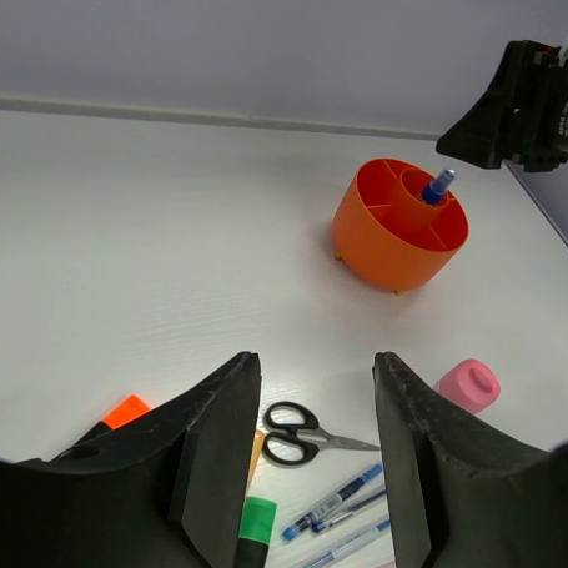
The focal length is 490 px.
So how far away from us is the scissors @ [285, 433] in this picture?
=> Looks like 44 cm.
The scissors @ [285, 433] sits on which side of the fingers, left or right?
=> Left, no doubt.
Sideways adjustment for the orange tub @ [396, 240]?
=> For the orange tub @ [396, 240]: 7 cm right.
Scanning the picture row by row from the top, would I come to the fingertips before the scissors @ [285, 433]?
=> Yep.
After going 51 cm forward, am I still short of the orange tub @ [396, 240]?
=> nope
